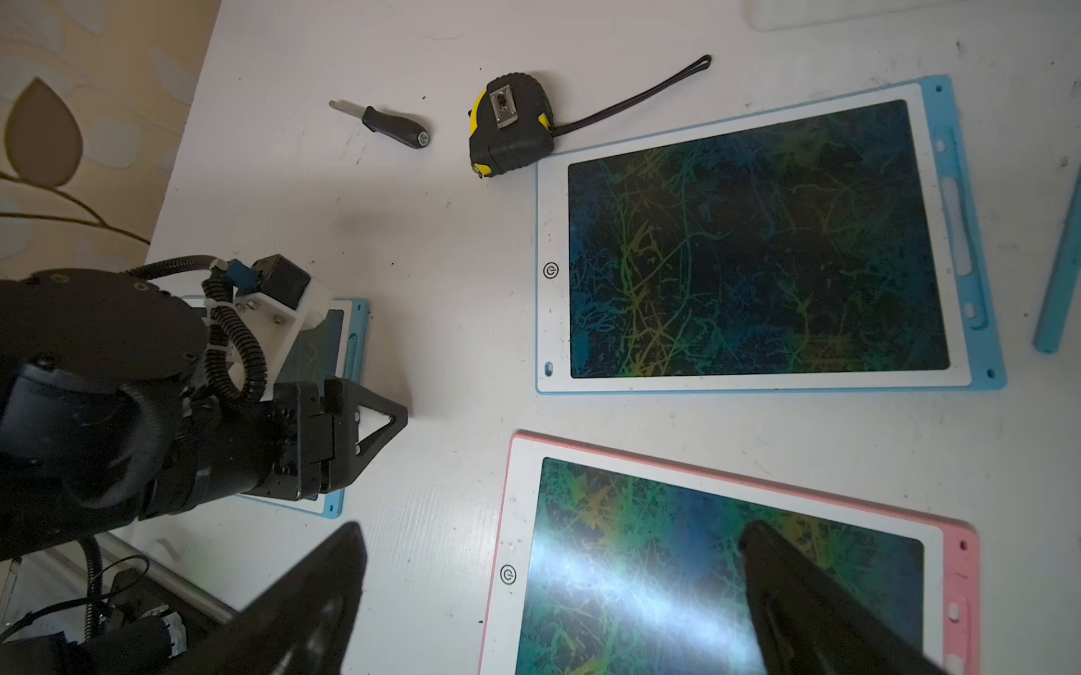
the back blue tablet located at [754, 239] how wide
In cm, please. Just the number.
18.8
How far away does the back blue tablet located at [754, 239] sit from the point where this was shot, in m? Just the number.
0.264
